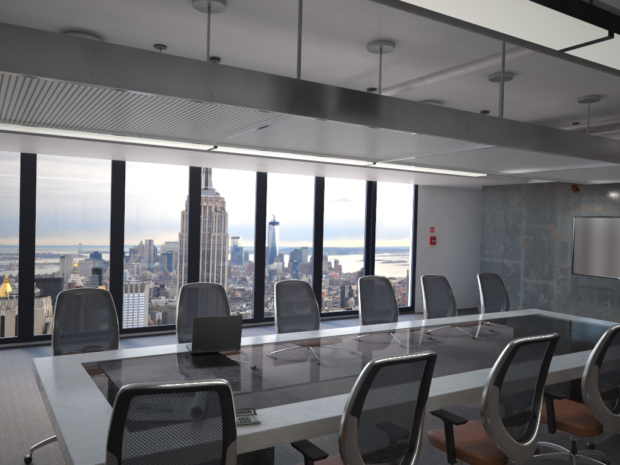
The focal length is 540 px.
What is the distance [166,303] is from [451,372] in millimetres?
5504

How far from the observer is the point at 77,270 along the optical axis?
7.47 m

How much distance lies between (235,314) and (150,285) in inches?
58.8

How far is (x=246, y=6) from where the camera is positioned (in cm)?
406

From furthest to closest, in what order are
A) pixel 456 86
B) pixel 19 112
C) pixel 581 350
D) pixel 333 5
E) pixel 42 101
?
pixel 456 86 → pixel 581 350 → pixel 333 5 → pixel 19 112 → pixel 42 101

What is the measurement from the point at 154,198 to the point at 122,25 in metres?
3.78

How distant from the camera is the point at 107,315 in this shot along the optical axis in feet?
13.9

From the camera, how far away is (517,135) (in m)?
3.78

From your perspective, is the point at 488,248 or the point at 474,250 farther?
the point at 474,250

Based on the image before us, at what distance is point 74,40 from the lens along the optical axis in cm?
225

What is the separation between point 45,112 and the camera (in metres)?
3.02

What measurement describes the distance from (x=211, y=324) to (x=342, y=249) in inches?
240

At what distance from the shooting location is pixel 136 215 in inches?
310

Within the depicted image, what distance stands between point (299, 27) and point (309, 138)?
3.18 feet

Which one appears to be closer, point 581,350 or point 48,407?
point 48,407

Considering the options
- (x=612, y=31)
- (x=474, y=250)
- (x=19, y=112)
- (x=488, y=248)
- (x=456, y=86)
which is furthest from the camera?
(x=474, y=250)

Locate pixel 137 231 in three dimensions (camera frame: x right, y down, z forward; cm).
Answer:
(-254, -1, 789)

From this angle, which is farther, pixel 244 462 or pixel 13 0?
pixel 13 0

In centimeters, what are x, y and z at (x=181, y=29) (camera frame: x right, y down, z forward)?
(-109, -173, 457)

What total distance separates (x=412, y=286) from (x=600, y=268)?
3.47 m

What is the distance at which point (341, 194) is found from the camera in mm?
9810

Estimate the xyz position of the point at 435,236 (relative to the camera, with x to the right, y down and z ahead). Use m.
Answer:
(2.54, 0.08, 10.90)

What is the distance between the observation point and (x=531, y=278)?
944 cm
